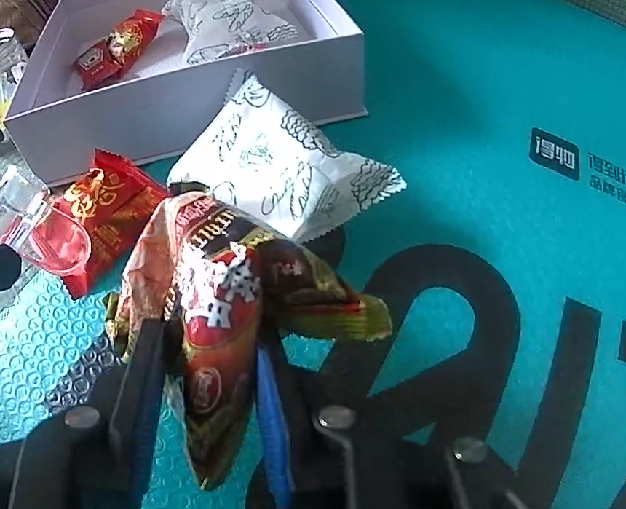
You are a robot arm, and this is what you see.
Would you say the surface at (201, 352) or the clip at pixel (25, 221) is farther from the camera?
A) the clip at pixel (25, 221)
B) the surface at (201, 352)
A
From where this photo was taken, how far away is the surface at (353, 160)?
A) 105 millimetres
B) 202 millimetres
B
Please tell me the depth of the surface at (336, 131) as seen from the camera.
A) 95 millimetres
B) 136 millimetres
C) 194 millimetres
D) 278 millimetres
D
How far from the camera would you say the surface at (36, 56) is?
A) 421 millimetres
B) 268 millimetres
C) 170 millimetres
B
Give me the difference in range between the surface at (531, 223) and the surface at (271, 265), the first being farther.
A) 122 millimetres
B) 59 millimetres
A
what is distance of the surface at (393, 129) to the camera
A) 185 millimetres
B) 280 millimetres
B
